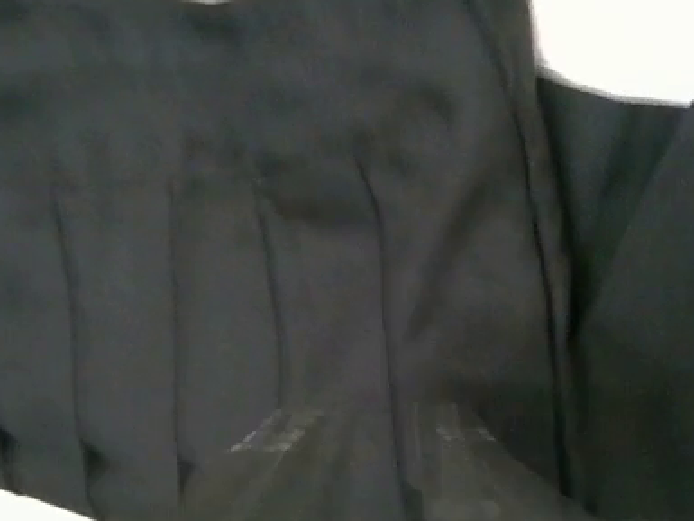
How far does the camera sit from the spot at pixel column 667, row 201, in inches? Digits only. 7.2
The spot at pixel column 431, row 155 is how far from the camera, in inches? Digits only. 8.1
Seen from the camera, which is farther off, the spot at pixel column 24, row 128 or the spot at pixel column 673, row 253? spot at pixel column 24, row 128
